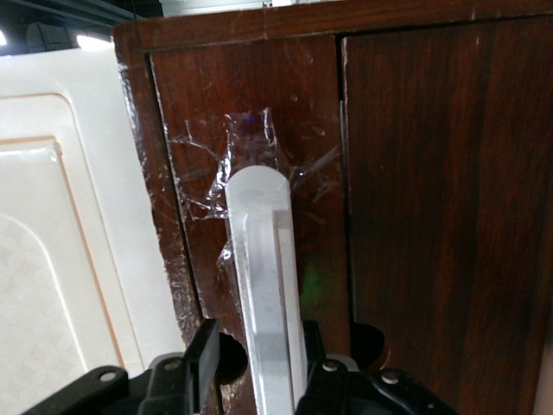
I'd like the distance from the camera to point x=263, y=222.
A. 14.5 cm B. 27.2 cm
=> A
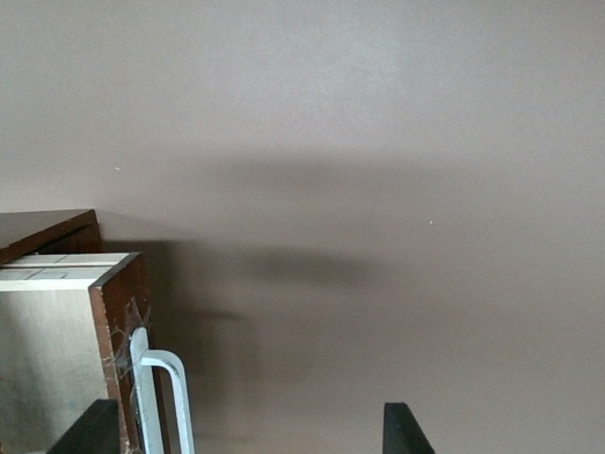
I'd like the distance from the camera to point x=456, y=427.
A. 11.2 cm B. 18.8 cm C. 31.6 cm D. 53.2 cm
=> D
